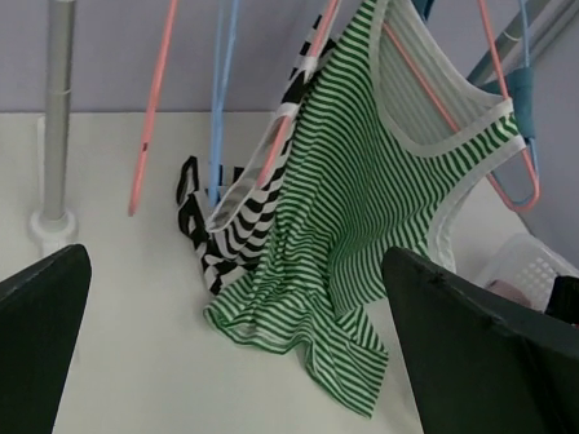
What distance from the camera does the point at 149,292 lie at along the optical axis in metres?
0.63

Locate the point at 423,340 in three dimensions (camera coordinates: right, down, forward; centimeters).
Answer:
(3.1, 2.9, 12.3)

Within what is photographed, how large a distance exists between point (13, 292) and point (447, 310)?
8.9cm

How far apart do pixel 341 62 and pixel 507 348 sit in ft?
1.83

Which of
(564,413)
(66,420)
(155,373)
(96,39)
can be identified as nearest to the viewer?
(564,413)

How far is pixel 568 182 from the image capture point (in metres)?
0.96

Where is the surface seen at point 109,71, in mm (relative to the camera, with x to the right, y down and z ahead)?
(-266, -214, 712)

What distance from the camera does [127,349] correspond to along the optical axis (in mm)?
585

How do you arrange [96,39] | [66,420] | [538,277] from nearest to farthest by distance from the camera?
[66,420], [96,39], [538,277]

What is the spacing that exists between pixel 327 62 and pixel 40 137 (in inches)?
16.35

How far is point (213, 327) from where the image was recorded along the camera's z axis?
24.99 inches

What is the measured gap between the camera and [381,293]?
1.986 ft

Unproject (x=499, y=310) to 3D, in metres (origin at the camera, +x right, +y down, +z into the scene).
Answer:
(0.039, 0.017, 0.098)

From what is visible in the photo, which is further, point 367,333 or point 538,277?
point 538,277

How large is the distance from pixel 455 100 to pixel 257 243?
0.26 metres

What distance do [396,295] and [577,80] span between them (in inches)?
37.56

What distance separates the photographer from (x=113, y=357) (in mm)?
575

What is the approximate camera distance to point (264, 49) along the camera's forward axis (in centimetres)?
77.4

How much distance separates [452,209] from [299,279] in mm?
237

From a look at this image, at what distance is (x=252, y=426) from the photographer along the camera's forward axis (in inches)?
23.16

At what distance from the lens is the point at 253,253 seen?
24.48 inches

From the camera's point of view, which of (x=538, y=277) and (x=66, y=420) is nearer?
(x=66, y=420)

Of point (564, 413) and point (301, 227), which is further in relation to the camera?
point (301, 227)
